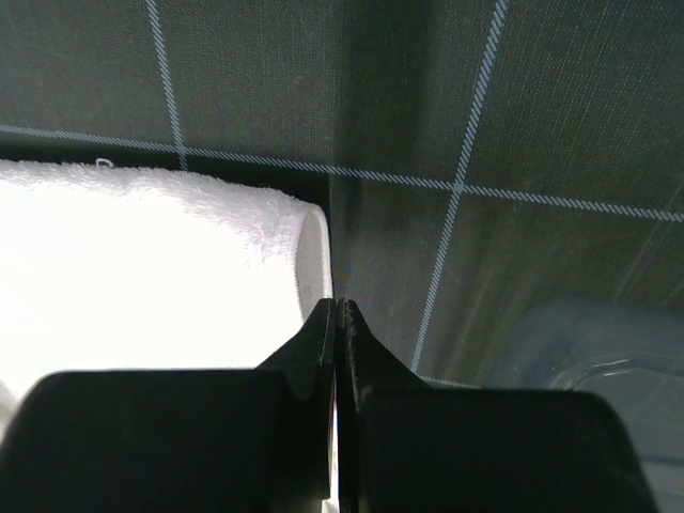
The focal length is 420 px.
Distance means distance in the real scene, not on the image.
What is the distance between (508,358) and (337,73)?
14.4cm

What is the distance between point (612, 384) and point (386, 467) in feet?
0.653

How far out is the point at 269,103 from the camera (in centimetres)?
14.2

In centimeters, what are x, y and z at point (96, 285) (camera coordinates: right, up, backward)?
(-11.0, -1.3, -18.5)

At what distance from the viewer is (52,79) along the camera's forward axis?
0.152m

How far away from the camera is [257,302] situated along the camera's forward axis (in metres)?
0.166

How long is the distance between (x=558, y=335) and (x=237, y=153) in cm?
15.0

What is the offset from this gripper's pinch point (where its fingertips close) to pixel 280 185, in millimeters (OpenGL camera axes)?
(-21, 45, -12)

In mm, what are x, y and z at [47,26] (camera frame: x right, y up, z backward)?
(-100, 78, -141)

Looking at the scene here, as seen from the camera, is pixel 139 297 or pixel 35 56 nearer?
pixel 35 56

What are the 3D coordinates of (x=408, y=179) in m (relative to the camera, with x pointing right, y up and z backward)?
(0.023, 0.027, -0.148)

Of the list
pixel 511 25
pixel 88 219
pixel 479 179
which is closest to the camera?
pixel 511 25

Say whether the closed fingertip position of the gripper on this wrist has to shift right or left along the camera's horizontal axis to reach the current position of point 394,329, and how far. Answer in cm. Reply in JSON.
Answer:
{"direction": "right", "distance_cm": 2.7}

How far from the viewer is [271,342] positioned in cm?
18.0

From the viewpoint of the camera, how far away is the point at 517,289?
6.60 inches

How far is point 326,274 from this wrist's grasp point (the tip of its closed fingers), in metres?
0.022

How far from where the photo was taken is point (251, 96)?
141 mm

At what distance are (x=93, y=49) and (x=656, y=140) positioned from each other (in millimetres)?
185

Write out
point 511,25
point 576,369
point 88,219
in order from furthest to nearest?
1. point 576,369
2. point 88,219
3. point 511,25

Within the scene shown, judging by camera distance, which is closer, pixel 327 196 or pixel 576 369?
pixel 327 196

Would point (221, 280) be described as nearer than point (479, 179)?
No

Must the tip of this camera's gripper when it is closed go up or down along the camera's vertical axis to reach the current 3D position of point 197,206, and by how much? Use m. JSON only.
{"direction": "up", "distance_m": 0.036}

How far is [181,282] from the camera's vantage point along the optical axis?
0.563 feet

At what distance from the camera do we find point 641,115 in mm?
121

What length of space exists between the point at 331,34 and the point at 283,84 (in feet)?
0.074

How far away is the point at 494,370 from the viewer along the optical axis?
0.198 m

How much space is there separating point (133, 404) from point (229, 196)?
124 mm
